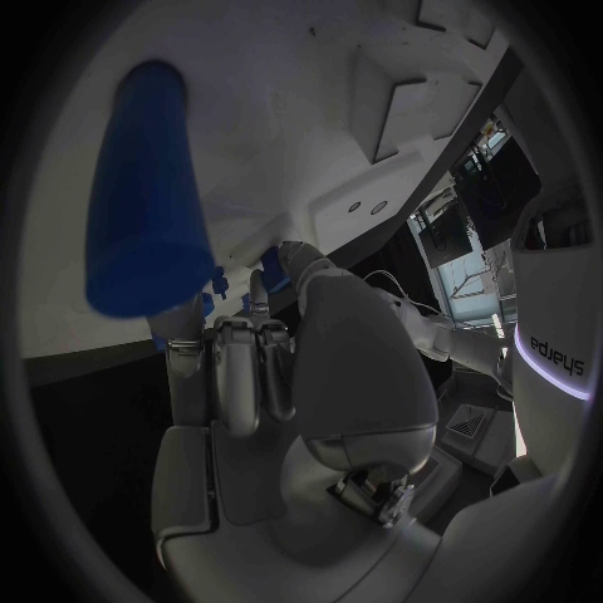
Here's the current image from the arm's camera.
From the look of it, pixel (328, 209) is 12 cm from the camera.
Pixel (309, 163) appears at a camera distance of 8 cm.
The depth of pixel (305, 153) is 8 cm.
Pixel (263, 157) lies at roughly 7 cm from the camera.
The estimated depth of pixel (259, 255) from the camera is 14 cm.
The distance from the camera to pixel (343, 186) is 12 cm.
The depth of pixel (435, 241) is 111 cm.
